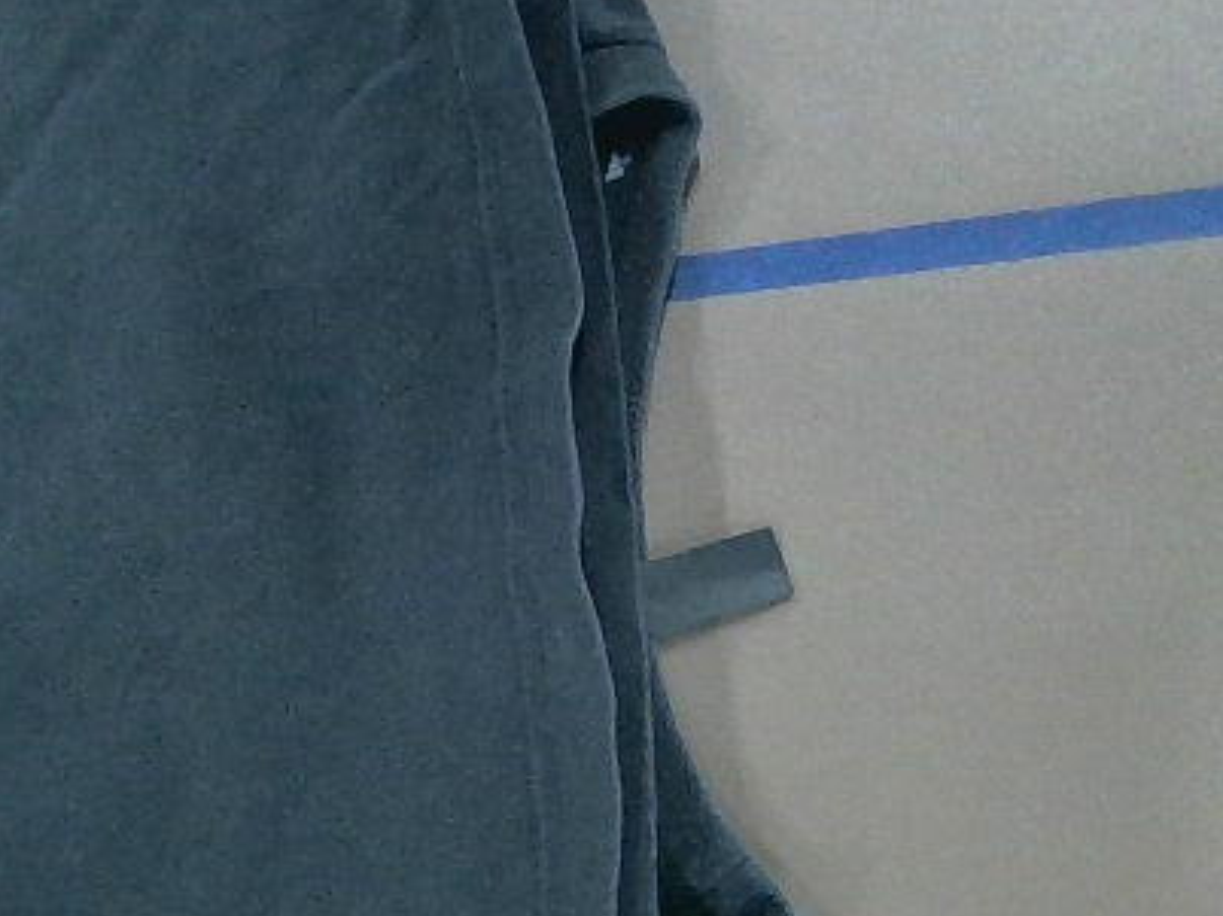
Query: Give your best guess for how wide the small tag is. Give it in metres. Tell me briefly.
Result: I'd put it at 0.018 meters.
Query: length the small tag please
Give it in metres. Tell me briefly.
Result: Roughly 0.031 meters at its longest.
